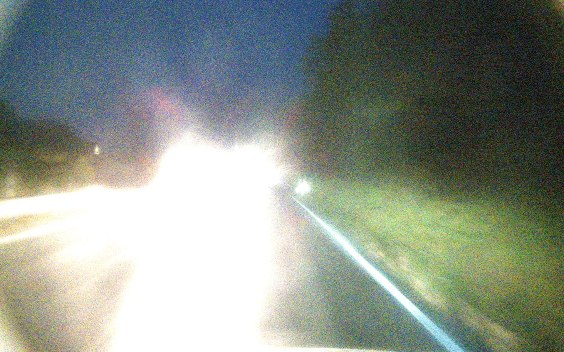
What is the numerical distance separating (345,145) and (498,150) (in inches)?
1095

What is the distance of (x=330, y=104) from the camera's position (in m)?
29.3

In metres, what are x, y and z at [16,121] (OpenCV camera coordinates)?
(-40.69, -7.51, 71.55)

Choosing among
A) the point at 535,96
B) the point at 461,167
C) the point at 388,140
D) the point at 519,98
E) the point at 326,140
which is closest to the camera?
the point at 535,96

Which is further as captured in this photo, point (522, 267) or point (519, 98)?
point (519, 98)

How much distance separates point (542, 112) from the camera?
450 inches

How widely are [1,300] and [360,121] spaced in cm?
2891

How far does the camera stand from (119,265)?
25.9ft

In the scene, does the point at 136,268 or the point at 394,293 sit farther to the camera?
the point at 136,268

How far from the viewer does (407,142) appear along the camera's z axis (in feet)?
67.1

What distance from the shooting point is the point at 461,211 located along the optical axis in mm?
10948

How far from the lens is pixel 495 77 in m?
12.5

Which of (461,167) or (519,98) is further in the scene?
(461,167)

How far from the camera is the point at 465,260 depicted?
793 cm

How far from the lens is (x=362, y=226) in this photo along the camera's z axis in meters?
13.4

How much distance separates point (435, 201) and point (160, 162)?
22503 millimetres

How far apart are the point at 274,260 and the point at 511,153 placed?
292 inches

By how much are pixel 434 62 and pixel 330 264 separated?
1297 cm

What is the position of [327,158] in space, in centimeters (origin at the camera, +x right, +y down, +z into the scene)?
(429, -147, 5015)

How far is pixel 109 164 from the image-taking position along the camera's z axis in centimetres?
2145

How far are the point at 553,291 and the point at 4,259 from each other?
8450 millimetres

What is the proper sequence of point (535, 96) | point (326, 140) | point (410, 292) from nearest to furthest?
point (410, 292), point (535, 96), point (326, 140)

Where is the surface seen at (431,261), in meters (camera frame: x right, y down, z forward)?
(2.56, 1.48, 8.35)
